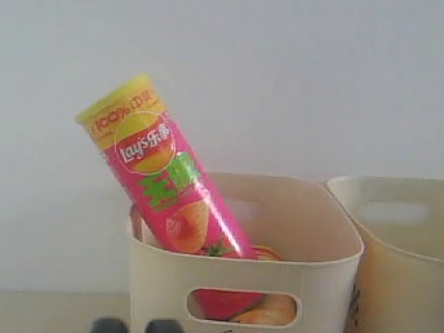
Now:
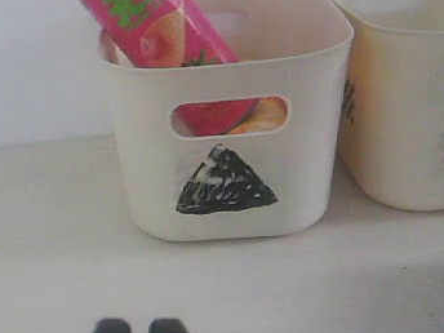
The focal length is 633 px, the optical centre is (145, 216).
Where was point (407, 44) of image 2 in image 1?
[412, 266]
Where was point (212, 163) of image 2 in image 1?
out of view
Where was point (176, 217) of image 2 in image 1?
out of view
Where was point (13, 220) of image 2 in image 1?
out of view
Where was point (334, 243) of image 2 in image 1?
out of view
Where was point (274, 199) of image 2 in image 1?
out of view
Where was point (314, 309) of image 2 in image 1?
out of view
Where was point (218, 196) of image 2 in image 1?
out of view
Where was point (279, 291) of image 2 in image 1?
out of view
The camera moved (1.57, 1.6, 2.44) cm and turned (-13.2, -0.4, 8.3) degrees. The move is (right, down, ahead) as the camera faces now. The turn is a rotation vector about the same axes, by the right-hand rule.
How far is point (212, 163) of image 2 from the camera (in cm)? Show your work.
Same point in image 1: out of view, so can't triangulate
Estimated depth ≈ 43.6 cm
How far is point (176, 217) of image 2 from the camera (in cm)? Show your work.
Same point in image 1: out of view, so can't triangulate
Estimated depth ≈ 46.6 cm
